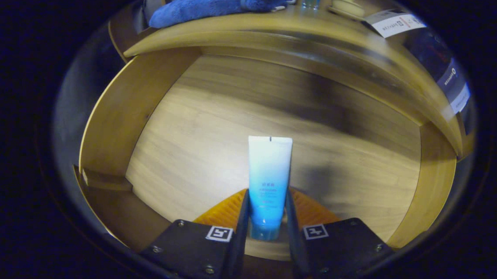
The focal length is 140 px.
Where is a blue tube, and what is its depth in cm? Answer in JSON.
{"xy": [269, 179], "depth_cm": 12.1}
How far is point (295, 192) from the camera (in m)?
0.129
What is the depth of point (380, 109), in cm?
17.7
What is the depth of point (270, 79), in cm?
18.8
